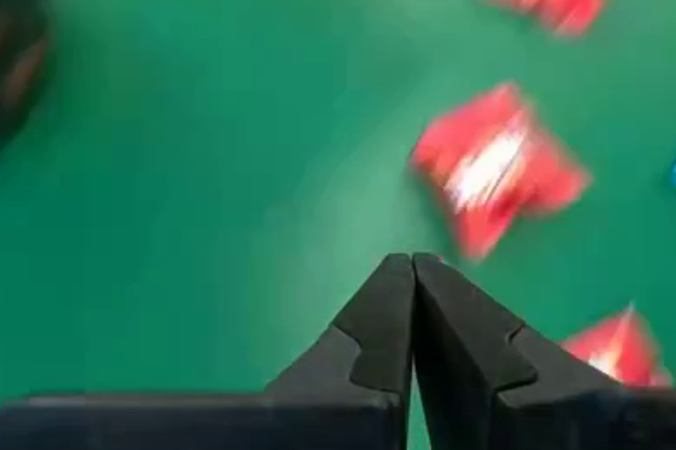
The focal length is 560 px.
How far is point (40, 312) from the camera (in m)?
0.239
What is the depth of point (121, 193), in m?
0.261
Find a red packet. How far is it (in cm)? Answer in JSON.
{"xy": [500, 169], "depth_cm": 29.3}
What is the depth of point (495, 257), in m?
0.292
